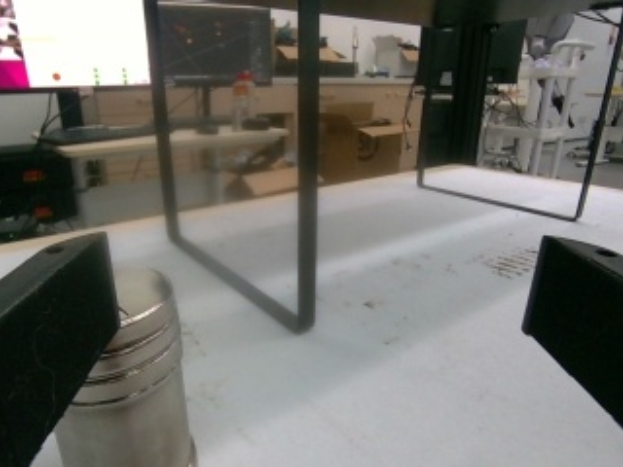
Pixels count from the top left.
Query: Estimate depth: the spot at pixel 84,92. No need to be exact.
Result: Around 143cm
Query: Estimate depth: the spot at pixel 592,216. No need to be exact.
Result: Around 48cm
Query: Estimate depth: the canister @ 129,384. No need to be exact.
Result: Around 11cm
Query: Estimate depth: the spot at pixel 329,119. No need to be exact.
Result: Around 292cm
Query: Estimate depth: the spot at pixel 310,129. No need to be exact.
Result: Around 21cm
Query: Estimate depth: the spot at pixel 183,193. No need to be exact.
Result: Around 36cm
